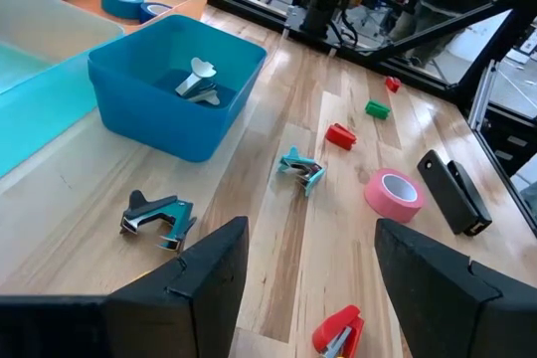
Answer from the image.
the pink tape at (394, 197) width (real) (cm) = 6.0
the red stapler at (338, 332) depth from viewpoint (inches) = 8.5
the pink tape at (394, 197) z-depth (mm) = 339
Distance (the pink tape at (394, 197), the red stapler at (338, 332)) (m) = 0.169
